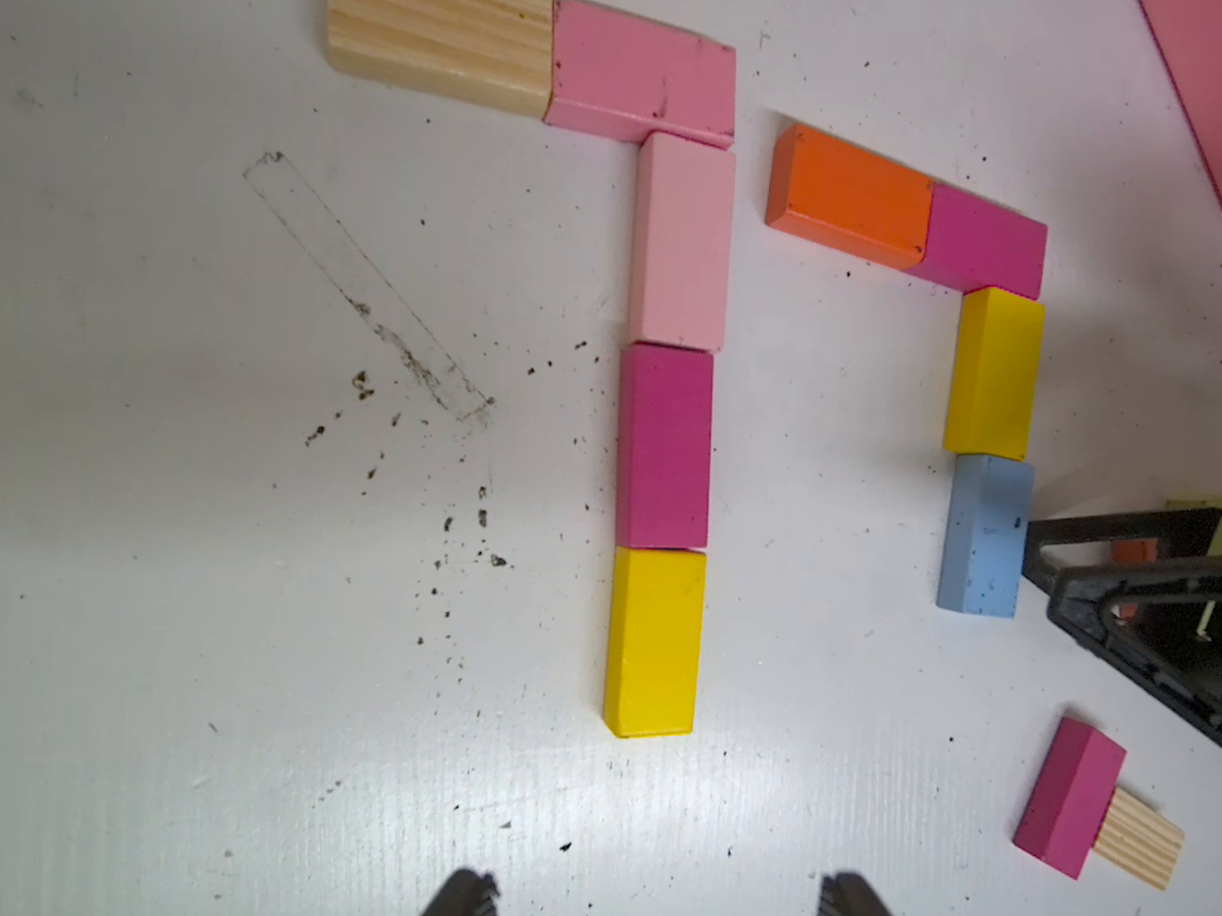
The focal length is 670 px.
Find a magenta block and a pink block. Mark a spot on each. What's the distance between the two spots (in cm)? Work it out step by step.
Magenta block: pixel (666, 374), depth ≈ 21.3 cm
Pink block: pixel (639, 76), depth ≈ 20.5 cm
Offset in the image plane ≈ 8.5 cm
Depth offset = 21.3 - 20.5 = 0.8 cm
Distance = √(offset in the image plane² + depth offset²) = √(8.5² + 0.8²) = 8.5 cm
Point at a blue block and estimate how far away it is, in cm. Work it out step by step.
Position in the image: (992, 491)
Edges: (975, 613), (997, 457)
Apparent size = √((997 - 975)² + (613 - 457)²) = 158 px
Physical size ≈ 5.9 cm
Depth = focal length × physical size / apparent size = 670 × 5.9 / 158 = 25.0 cm
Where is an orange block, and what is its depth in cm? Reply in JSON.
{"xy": [846, 200], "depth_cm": 23.3}
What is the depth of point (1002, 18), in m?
0.272
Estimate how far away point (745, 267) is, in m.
0.237
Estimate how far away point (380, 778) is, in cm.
20.3
